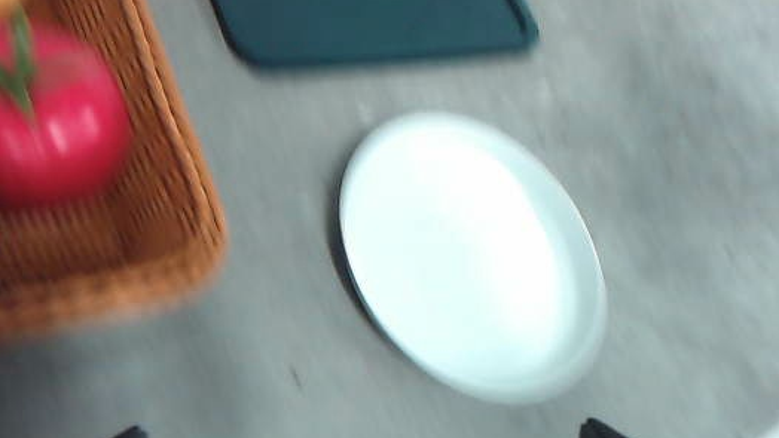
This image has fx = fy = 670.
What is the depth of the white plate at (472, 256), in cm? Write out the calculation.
True size ~ 20.0 cm
Opposite edges: (360, 146), (584, 370)
Size in the image = sqrt((584 - 360)**2 + (370 - 146)**2) = 317 px
Depth = focal length * true size / size in the image = 670 * 20.0 / 317 = 42.3 cm
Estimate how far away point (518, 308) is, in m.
0.43
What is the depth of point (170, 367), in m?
0.33
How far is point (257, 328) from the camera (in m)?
0.35
